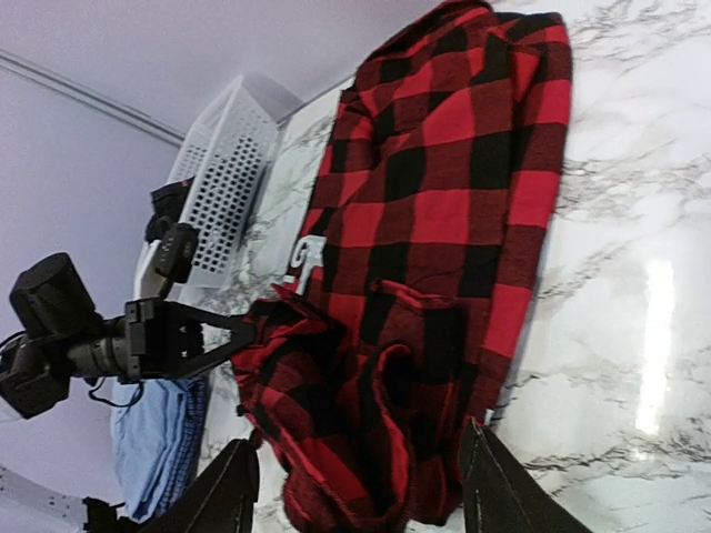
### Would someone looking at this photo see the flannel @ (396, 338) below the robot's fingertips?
No.

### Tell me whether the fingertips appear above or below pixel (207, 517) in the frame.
The fingertips appear above pixel (207, 517) in the frame.

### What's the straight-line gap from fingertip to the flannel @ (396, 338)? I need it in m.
The gap is 0.133 metres.

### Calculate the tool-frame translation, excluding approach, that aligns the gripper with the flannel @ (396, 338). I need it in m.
It's 0.029 metres right and 0.050 metres down.

